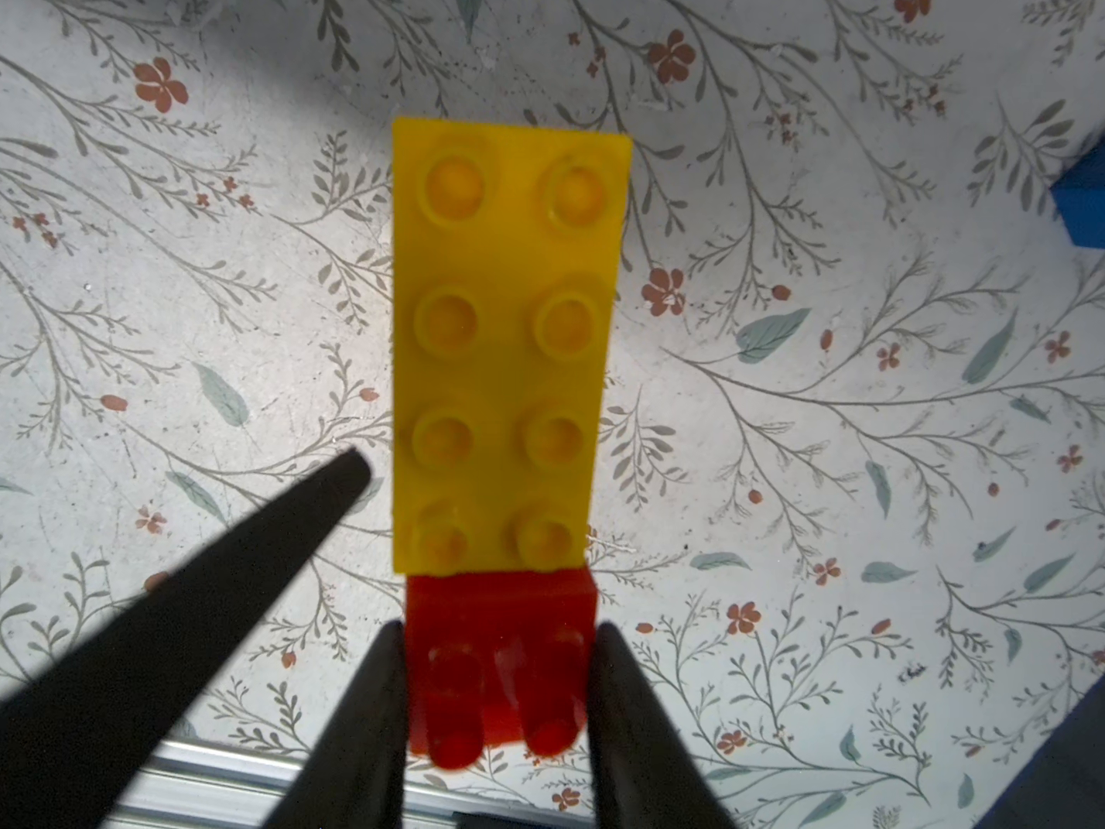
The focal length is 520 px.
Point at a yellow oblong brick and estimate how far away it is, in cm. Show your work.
Location: (506, 343)
Endpoints: (512, 127), (512, 570)
Apparent size = 570 - 127 = 443 px
Physical size: about 6.4 cm
Distance from the camera = focal length * physical size / apparent size = 520 * 6.4 / 443 = 7.5 cm
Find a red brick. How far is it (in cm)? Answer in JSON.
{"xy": [500, 615], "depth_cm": 8.5}
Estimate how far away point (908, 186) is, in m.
0.205
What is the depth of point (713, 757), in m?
0.284
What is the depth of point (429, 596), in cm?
8.3
